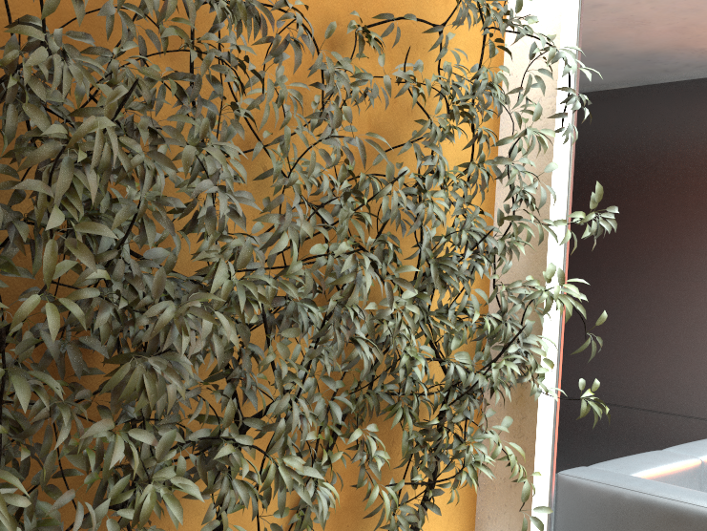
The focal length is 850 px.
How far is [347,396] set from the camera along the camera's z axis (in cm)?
279

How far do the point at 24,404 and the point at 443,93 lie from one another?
1781 mm

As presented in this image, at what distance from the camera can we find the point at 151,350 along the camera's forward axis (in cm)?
166

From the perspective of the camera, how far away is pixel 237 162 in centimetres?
213

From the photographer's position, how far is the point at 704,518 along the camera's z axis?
316cm

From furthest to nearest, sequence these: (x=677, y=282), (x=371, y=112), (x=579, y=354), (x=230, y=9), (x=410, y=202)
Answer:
(x=579, y=354) → (x=677, y=282) → (x=371, y=112) → (x=410, y=202) → (x=230, y=9)

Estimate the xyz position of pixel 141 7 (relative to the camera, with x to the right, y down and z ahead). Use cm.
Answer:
(-50, -61, 200)

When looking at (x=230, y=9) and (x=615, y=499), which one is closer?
(x=230, y=9)

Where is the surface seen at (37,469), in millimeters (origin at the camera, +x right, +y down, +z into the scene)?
(-763, 492, 2034)

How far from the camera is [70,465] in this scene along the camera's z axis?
6.87 feet

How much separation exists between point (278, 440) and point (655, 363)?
4.65m

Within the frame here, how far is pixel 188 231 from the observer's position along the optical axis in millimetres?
2090

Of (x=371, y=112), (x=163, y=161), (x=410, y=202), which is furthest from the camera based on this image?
(x=371, y=112)

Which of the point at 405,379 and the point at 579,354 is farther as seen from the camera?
the point at 579,354

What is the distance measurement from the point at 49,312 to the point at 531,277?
1.95 m

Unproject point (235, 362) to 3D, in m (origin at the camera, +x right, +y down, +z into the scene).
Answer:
(-0.30, 0.25, 2.16)

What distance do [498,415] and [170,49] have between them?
187 centimetres

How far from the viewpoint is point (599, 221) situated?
3.03 meters

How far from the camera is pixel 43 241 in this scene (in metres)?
1.74

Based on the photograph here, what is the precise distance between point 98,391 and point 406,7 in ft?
5.72

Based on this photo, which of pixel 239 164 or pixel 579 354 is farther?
pixel 579 354

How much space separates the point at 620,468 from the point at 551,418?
0.73 meters

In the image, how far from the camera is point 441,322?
2.87 meters
